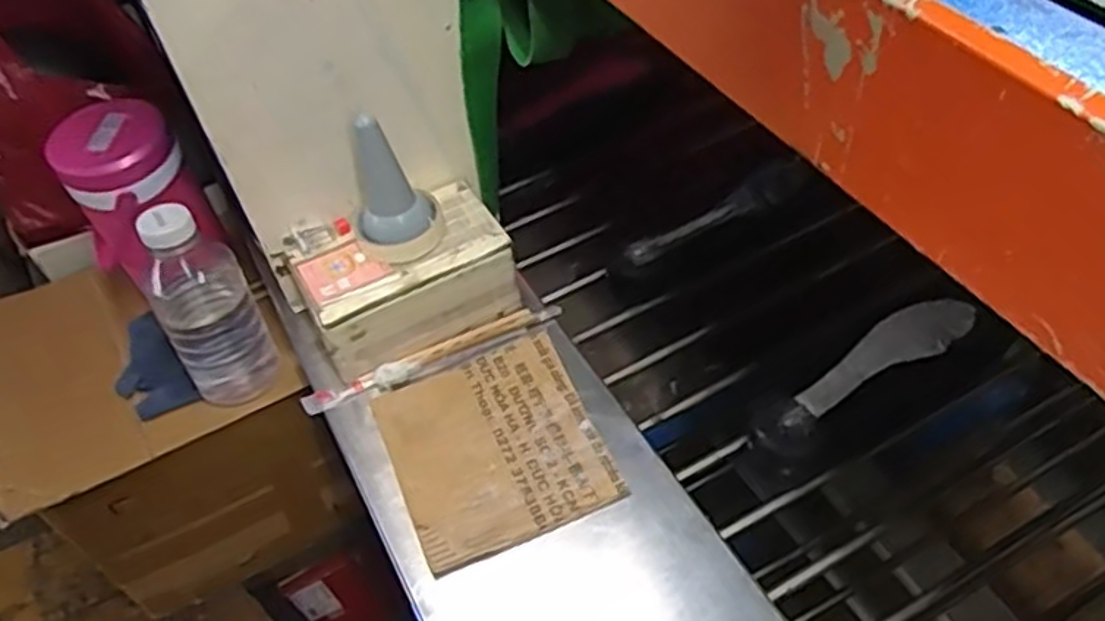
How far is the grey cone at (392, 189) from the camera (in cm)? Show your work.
Edges: (369, 115), (380, 245)
Physical size across the line of sight ≈ 11.7 cm
Size in the image = √((380 - 369)² + (245 - 115)²) = 130 px
Focal length ≈ 860 px
Depth = focal length · physical size / size in the image = 860 · 11.7 / 130 = 77.4 cm
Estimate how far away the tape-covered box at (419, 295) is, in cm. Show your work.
Edges: (314, 323), (509, 237)
Physical size across the line of sight ≈ 20.8 cm
Size in the image = √((509 - 314)² + (323 - 237)²) = 213 px
Depth = focal length · physical size / size in the image = 860 · 20.8 / 213 = 84.0 cm
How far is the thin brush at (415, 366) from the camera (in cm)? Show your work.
Edges: (303, 410), (560, 308)
Physical size across the line of sight ≈ 26.5 cm
Size in the image = √((560 - 303)² + (410 - 308)²) = 277 px
Depth = focal length · physical size / size in the image = 860 · 26.5 / 277 = 82.3 cm
